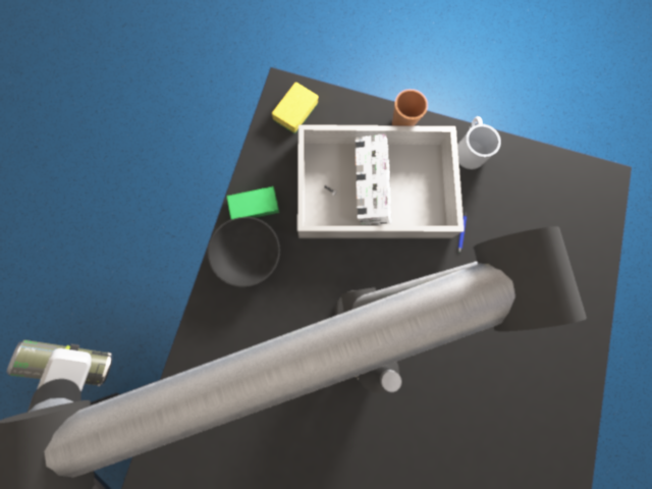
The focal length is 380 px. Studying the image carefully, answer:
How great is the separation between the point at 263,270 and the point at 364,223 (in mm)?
267

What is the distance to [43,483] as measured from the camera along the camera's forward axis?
329mm

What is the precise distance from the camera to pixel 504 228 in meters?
0.95

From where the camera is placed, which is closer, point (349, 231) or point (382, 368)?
point (382, 368)

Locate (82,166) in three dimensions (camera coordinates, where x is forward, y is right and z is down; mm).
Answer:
(1680, -1083, -346)

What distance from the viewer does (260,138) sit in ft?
3.20

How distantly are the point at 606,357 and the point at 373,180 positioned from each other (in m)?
0.70

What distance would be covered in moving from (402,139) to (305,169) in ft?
0.85

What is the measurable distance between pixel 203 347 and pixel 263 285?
19.5 centimetres

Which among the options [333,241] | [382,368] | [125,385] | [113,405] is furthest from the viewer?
[125,385]

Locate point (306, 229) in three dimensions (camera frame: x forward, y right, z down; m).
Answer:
(0.857, -0.045, -0.033)

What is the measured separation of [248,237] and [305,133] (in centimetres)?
29.0

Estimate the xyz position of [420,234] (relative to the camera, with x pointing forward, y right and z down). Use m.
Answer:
(0.906, 0.226, -0.023)

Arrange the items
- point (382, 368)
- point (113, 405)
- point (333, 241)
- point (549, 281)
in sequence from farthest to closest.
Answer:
point (333, 241) > point (382, 368) > point (113, 405) > point (549, 281)

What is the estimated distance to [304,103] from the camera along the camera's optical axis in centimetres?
96.3

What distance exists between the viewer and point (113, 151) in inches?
66.89

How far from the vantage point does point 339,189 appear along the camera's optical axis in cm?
95.4

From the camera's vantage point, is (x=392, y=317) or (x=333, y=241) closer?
(x=392, y=317)

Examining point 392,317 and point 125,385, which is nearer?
point 392,317

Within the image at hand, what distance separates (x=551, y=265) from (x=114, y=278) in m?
1.68

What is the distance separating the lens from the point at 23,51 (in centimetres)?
177.8

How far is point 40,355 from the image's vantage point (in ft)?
1.92

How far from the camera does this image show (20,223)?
5.315 ft
